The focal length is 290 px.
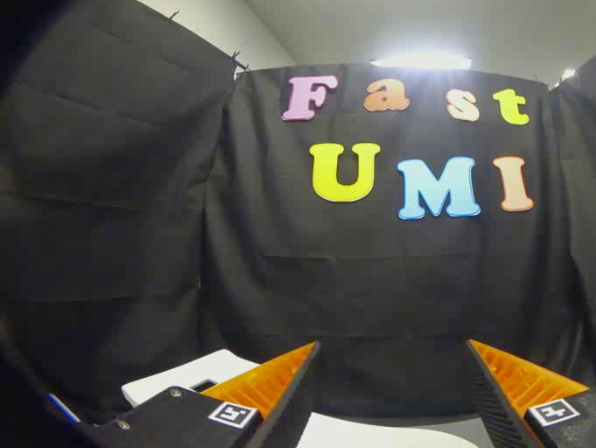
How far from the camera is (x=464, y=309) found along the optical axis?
0.975m

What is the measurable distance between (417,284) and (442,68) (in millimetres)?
1362

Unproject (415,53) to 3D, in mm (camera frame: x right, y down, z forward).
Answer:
(1131, -2268, 2558)

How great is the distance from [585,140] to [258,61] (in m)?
2.743

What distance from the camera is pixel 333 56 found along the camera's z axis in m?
2.948

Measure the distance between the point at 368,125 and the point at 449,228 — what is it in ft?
2.283

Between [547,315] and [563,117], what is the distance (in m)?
1.151

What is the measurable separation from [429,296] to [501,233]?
17.45 inches

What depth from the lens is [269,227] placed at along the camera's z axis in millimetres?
1289

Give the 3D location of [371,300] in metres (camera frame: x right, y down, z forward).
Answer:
(0.288, 0.362, 1.117)

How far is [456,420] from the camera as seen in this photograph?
882mm

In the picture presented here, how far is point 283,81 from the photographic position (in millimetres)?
1506

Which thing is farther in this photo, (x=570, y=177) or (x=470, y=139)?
(x=470, y=139)

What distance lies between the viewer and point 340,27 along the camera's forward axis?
2.408m

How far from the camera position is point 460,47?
220.6 centimetres

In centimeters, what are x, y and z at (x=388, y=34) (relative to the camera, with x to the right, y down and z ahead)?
(73.3, -235.4, 236.4)

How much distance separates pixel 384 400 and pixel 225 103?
6.202 feet

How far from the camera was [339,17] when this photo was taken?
2238mm

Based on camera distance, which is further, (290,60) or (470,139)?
(290,60)

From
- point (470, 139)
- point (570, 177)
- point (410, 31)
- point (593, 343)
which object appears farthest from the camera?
point (410, 31)

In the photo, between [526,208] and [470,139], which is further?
[470,139]

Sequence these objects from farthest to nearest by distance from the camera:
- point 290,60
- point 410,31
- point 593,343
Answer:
point 290,60 → point 410,31 → point 593,343

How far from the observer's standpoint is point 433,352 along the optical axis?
0.988 m
